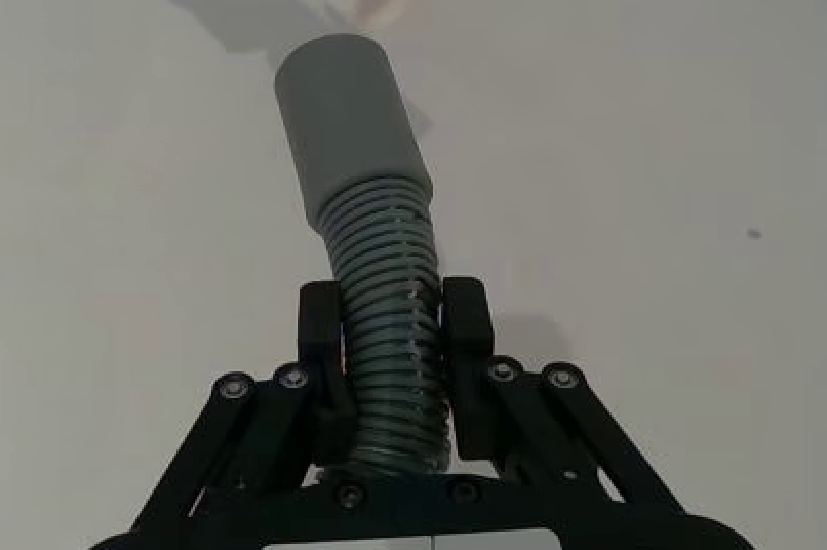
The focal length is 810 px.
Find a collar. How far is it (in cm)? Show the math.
Position in the image: (341, 124)
Edge pixels: (290, 147), (405, 107)
Apparent size = √((405 - 290)² + (147 - 107)²) = 122 px
Actual size ≈ 2.7 cm
Depth = focal length × actual size / apparent size = 810 × 2.7 / 122 = 17.9 cm
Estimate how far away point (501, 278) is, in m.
0.30
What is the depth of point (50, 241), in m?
0.31
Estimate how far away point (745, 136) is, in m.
0.34
